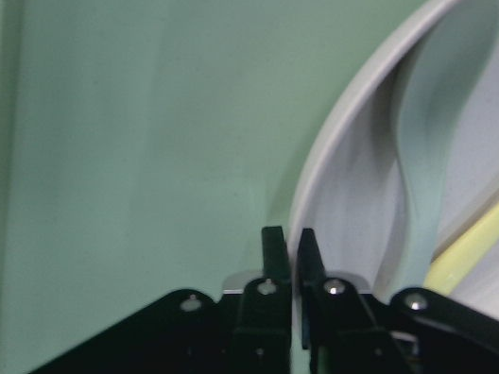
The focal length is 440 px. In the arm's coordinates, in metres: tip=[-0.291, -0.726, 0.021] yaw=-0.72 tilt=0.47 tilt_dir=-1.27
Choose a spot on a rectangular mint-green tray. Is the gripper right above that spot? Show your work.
Rectangular mint-green tray: at (170, 62)
Spot straight below the gripper: (270, 230)
Error right in the picture ≈ -0.031 m
Error up in the picture ≈ 0.070 m
Picture right, in the arm's axes = (cos(yaw), sin(yaw)) = (cos(-0.72), sin(-0.72)) = (0.752, -0.659)
Picture up, in the arm's axes = (-sin(yaw), cos(yaw)) = (0.659, 0.752)
Move = error right * picture right + error up * picture up = -0.031 * (0.752, -0.659) + 0.070 * (0.659, 0.752) = (0.023, 0.073) m
Goal = tip + move = (-0.291, -0.726) + (0.023, 0.073) = (-0.268, -0.653) m
Length of the move = sqrt(0.023^2 + 0.073^2) = 0.077 m
Lined up (within 0.02 m)? 0.077 >= 0.02, so no
